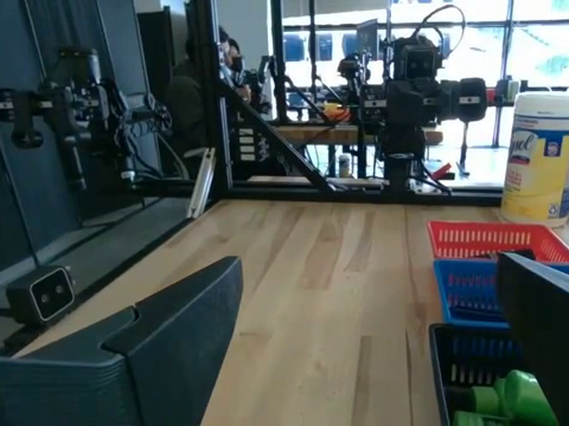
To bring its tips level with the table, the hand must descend 193 millimeters.
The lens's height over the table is 248 millimeters.
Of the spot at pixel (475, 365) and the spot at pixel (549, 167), the spot at pixel (475, 365) is lower.
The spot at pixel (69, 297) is 23 millimeters above the table.
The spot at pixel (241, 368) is 0 millimeters above the table.
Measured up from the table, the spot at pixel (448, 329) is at 53 millimeters.
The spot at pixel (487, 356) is 31 millimeters above the table.
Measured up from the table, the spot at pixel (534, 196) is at 50 millimeters.
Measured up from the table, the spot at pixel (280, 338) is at 0 millimeters.
